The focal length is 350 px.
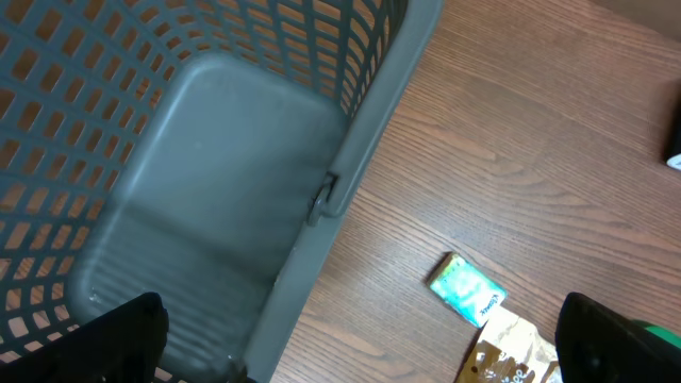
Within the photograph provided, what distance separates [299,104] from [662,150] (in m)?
0.465

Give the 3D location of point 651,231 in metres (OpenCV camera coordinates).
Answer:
(0.385, 0.048, 0.425)

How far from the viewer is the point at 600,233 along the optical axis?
426 millimetres

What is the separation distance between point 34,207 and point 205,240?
0.164 metres

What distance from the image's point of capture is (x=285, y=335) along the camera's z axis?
15.8 cm

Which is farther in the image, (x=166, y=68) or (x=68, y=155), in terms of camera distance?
(x=166, y=68)

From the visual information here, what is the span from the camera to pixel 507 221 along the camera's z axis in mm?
431

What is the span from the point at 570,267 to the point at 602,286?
0.143 feet

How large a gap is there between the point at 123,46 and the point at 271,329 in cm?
33.0

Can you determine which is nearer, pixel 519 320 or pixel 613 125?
pixel 519 320

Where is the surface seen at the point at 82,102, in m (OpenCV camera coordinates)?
(-0.243, -0.084, 0.321)

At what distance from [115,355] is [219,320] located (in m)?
0.361

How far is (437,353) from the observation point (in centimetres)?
41.4

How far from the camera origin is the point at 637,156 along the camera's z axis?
43.6cm

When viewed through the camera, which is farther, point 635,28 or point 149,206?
point 635,28

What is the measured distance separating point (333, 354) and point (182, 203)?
0.852 ft

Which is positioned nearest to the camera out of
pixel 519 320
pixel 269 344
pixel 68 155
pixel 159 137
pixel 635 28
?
pixel 269 344

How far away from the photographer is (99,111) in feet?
1.123

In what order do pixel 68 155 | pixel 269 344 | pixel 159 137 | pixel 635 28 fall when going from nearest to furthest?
pixel 269 344
pixel 68 155
pixel 159 137
pixel 635 28

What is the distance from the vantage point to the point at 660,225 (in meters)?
0.425

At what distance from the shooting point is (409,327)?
0.418 metres

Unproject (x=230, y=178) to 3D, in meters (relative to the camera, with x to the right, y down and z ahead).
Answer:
(-0.136, -0.018, 0.424)

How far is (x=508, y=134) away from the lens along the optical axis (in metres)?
0.444
